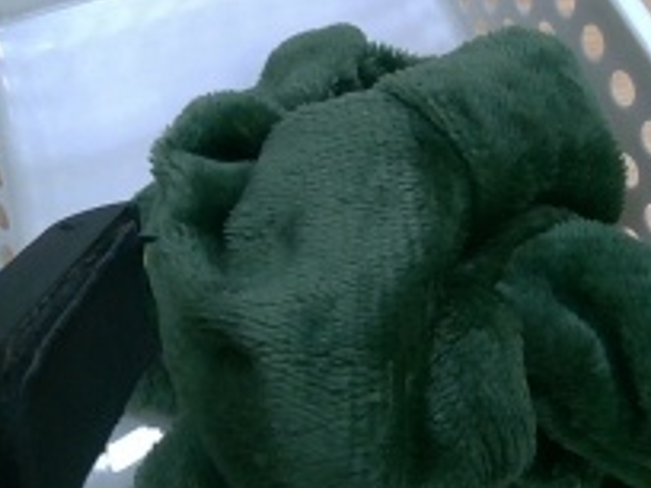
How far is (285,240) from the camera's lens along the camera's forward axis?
111 mm

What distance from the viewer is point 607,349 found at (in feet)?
0.423

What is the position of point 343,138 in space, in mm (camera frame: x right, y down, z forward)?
(3, -18, 116)

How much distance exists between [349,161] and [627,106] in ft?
0.261

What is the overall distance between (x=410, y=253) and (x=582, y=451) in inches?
2.77

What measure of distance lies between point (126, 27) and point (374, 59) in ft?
0.385

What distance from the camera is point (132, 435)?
0.609 ft

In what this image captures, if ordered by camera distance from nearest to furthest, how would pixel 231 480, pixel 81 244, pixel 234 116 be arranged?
pixel 81 244, pixel 231 480, pixel 234 116

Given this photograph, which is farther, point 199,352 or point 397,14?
point 397,14

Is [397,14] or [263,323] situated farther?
[397,14]

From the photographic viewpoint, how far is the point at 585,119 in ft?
0.443

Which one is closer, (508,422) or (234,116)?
(508,422)

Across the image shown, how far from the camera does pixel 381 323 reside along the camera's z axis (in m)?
0.098

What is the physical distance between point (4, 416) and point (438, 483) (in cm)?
5.8

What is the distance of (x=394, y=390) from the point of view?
97mm

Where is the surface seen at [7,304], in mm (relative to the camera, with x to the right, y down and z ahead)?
(-32, 6, 71)

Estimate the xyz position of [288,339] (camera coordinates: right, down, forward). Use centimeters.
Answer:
(-0.5, 1.4, 10.0)

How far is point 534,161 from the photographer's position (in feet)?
0.398

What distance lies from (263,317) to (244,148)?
0.152ft

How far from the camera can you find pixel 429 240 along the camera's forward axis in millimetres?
104

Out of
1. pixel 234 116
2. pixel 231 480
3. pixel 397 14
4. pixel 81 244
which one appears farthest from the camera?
pixel 397 14

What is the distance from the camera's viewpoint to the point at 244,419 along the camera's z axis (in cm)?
10.6
